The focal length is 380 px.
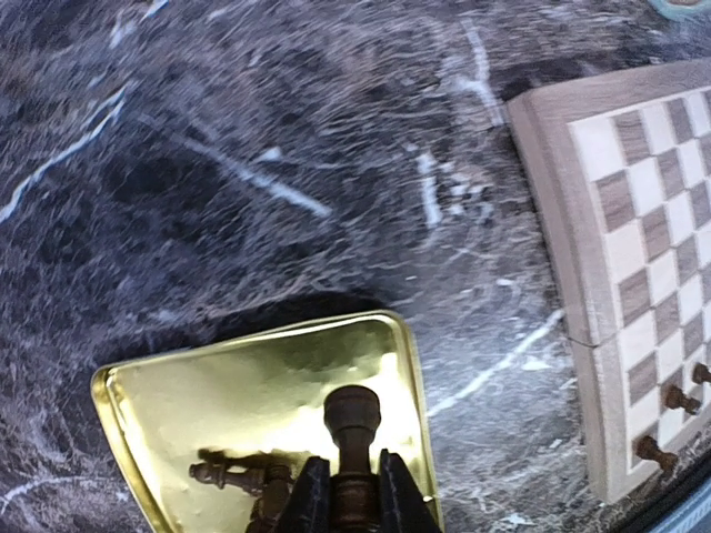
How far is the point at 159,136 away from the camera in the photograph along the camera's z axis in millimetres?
177

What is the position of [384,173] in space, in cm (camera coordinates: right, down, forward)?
(2.0, -4.8, 18.9)

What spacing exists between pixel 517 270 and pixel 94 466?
287 mm

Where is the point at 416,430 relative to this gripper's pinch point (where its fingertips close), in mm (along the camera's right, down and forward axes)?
(37, 37, 105)

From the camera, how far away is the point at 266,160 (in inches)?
7.21

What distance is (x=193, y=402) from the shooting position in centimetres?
18.7

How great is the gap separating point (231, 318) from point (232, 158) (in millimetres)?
81

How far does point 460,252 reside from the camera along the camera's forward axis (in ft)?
0.640

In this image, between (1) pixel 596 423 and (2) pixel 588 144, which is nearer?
(2) pixel 588 144

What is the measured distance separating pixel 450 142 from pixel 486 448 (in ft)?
0.591

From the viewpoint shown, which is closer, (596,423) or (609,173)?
(609,173)

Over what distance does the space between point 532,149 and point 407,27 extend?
0.097 metres

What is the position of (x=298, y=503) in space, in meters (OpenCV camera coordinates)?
(-0.010, 0.048, 0.068)

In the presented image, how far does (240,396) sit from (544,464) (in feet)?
0.666

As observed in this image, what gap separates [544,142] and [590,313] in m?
0.094

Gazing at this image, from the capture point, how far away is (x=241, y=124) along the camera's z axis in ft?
0.593

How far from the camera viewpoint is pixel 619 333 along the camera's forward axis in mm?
180

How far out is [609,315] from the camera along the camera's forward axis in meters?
0.178

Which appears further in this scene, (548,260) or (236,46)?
(548,260)

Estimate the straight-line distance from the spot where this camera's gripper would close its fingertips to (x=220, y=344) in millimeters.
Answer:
111

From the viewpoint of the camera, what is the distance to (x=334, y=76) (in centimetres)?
18.3

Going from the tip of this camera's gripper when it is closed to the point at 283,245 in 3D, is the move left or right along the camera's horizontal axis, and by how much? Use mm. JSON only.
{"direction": "left", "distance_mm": 33}

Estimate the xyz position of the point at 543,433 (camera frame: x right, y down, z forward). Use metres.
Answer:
(0.128, 0.108, 0.209)

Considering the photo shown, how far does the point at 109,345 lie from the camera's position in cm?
18.2

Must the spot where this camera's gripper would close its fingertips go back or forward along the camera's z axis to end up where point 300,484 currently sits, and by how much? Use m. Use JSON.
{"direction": "back", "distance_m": 0.018}
